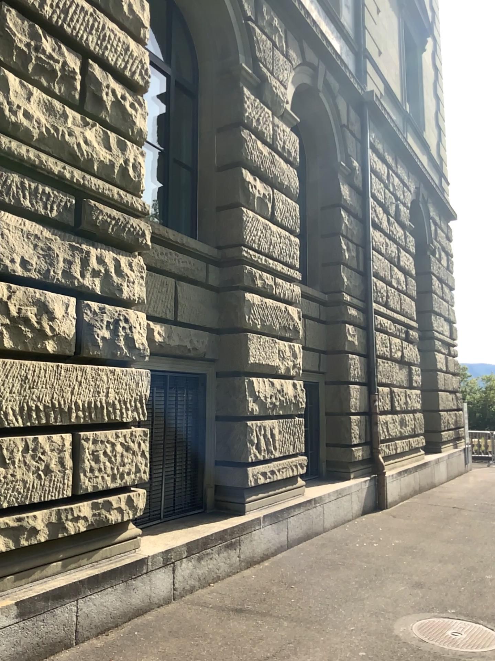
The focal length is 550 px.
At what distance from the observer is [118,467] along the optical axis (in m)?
4.43

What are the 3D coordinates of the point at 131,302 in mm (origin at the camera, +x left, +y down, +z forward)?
(1010, -186, 4805)

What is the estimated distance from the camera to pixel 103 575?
3980 millimetres

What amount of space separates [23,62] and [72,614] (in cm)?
394

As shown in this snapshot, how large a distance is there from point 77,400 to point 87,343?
1.47 ft

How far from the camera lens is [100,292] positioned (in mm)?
4453

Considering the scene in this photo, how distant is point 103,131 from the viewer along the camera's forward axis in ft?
15.6

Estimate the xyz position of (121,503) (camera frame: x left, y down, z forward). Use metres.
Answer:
(1.01, 1.45, 4.42)

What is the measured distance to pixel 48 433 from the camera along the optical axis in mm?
3850

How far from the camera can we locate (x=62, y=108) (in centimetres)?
428

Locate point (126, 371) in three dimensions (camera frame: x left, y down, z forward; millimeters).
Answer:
(1010, 407, 4598)

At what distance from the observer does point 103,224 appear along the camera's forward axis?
4570mm

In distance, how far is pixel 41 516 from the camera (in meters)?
3.75

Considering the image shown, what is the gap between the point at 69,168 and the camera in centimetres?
432
